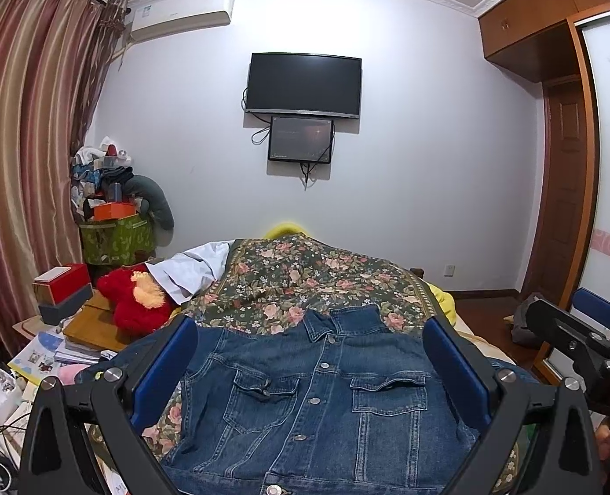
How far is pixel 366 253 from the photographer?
191.0cm

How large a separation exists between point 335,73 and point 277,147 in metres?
0.638

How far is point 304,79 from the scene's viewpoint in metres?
1.501

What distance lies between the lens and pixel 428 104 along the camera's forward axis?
1.585 meters

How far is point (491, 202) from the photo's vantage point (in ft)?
5.853

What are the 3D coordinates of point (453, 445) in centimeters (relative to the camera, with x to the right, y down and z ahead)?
(18.6, 25.3, 23.3)

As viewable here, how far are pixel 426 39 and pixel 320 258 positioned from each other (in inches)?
72.98

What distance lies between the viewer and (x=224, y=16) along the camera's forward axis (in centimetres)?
132.3

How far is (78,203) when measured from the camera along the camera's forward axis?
131.8cm

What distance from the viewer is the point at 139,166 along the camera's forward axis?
5.561 feet

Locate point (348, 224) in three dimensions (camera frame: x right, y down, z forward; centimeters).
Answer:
(29.8, -15.8, 185.1)

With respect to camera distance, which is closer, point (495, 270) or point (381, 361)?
point (381, 361)

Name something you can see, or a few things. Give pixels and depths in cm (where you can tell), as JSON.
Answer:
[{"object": "cluttered side table", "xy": [67, 336]}, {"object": "blue denim jacket", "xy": [322, 402], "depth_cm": 38.8}, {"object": "floral bedspread", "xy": [308, 283]}, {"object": "white garment", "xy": [194, 270], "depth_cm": 88.1}, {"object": "red plush toy", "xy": [137, 296], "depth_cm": 65.1}]

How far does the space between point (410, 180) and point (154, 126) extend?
1.909 metres

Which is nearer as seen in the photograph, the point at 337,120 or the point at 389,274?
the point at 389,274

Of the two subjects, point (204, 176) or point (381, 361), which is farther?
point (204, 176)

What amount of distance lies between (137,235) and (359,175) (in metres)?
1.555

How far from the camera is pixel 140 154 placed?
1672 mm
